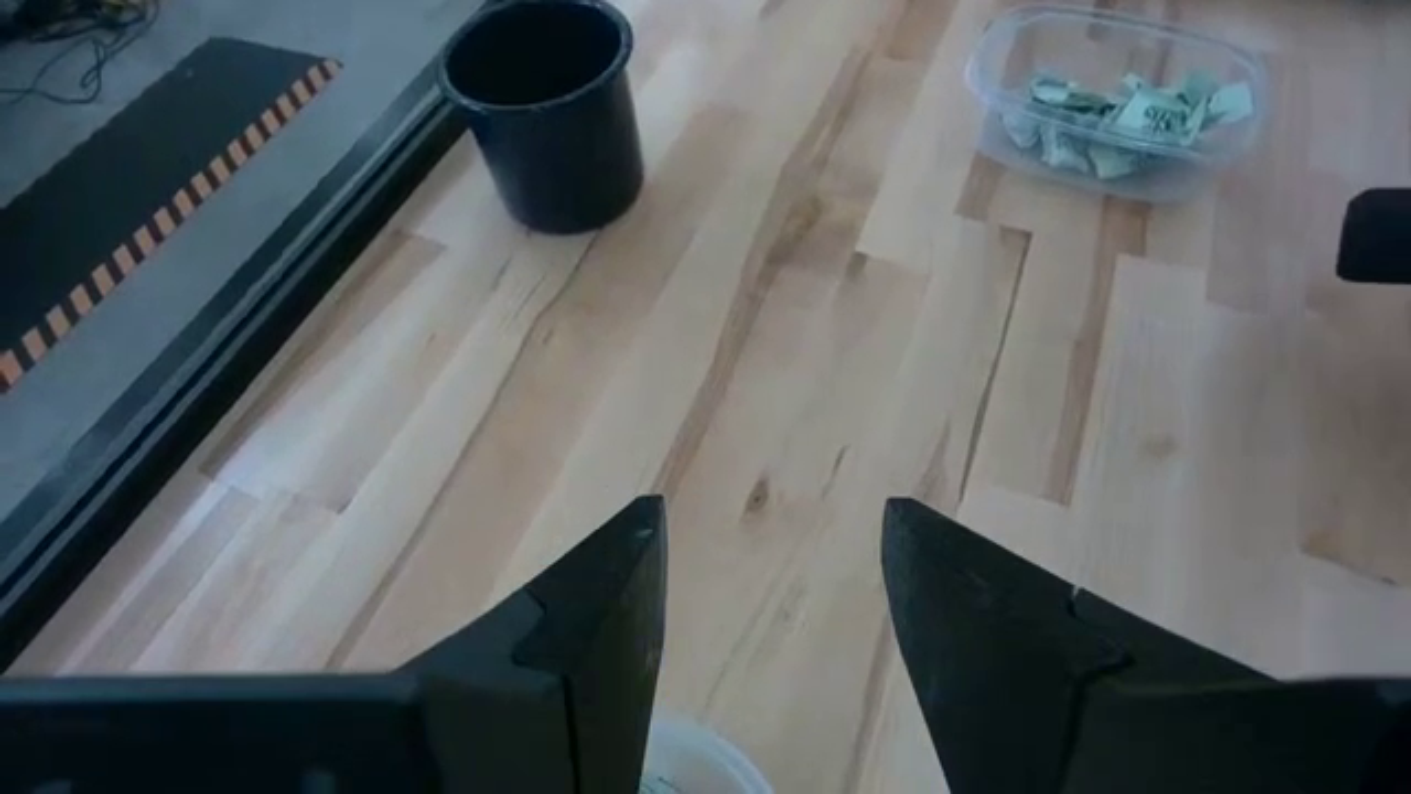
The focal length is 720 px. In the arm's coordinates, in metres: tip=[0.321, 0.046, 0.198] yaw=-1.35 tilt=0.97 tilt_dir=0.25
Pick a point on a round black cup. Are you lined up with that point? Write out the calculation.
Round black cup: at (536, 54)
Going straight down, the gripper lands at: (763, 754)
Gap right in the picture ≈ -0.117 m
Gap up in the picture ≈ 0.353 m
Picture right, in the arm's axes = (cos(yaw), sin(yaw)) = (cos(-1.35), sin(-1.35)) = (0.219, -0.976)
Picture up, in the arm's axes = (-sin(yaw), cos(yaw)) = (0.976, 0.219)
Move = gap right × picture right + gap up × picture up = -0.117 × (0.219, -0.976) + 0.353 × (0.976, 0.219) = (0.319, 0.191) m
Goal = tip + move = (0.321, 0.046) + (0.319, 0.191) = (0.640, 0.237) m
Distance to move = √(0.319² + 0.191²) = 0.372 m
Lined up (within 0.02 m)? 0.372 ≥ 0.02, so no
